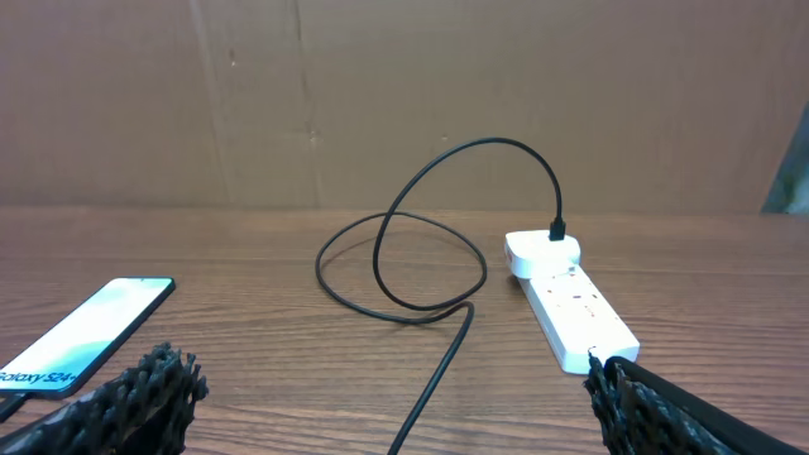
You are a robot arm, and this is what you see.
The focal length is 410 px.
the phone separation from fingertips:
39.3cm
